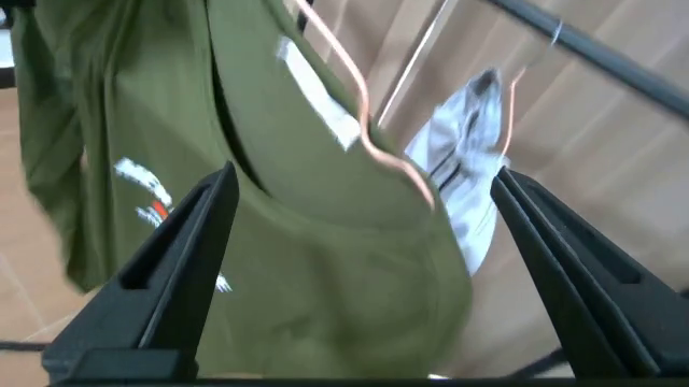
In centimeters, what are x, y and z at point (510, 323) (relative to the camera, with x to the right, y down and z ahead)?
(46.5, 35.4, 95.4)

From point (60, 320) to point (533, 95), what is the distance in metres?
1.305

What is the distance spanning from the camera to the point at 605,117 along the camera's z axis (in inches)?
25.26

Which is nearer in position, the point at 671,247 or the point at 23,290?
the point at 671,247

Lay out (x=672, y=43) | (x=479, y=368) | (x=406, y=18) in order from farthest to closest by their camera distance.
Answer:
(x=479, y=368)
(x=406, y=18)
(x=672, y=43)

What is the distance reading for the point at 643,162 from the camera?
64.5 cm

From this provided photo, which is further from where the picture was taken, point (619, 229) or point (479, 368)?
point (479, 368)

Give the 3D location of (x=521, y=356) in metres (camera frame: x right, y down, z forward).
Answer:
(0.511, 0.460, 0.983)

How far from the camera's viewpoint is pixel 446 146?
54.7 cm

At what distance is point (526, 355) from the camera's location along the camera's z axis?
967 mm

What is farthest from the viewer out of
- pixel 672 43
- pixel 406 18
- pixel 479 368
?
pixel 479 368

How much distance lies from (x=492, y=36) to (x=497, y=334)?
0.802m

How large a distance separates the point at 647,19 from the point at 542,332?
0.737 meters

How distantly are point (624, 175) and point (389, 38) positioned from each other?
1.852ft

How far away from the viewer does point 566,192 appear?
742mm

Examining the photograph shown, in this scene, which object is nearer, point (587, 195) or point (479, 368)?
point (587, 195)

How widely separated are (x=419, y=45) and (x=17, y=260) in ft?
4.141

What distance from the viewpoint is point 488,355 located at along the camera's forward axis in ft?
3.467

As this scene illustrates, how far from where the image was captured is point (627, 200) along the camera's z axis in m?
0.689

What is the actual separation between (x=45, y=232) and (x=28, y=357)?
381 millimetres

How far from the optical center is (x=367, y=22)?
773 millimetres

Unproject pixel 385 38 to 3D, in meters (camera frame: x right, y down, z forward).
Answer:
(0.103, -0.364, 0.807)

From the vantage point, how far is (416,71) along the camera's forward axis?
806 mm
